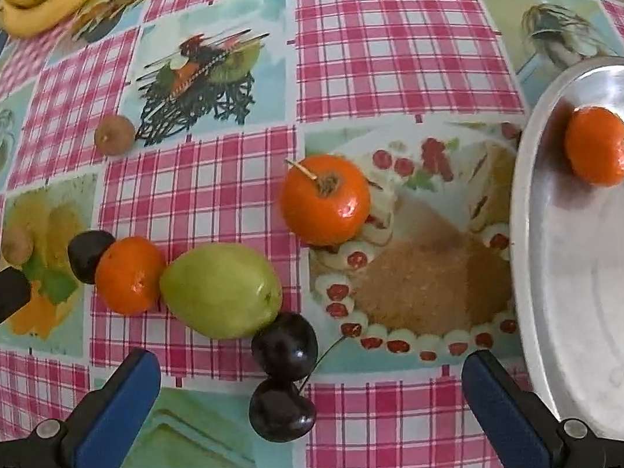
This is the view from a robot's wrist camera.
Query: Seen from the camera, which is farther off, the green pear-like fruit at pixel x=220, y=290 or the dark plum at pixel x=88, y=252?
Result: The dark plum.
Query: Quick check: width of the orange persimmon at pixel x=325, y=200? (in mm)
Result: 36 millimetres
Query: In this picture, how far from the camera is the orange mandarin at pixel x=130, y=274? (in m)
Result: About 0.141 metres.
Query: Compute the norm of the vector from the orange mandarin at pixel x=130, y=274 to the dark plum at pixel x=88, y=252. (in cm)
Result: About 4.0 centimetres.
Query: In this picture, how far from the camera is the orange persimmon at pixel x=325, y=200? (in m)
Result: Estimated at 0.130 metres.
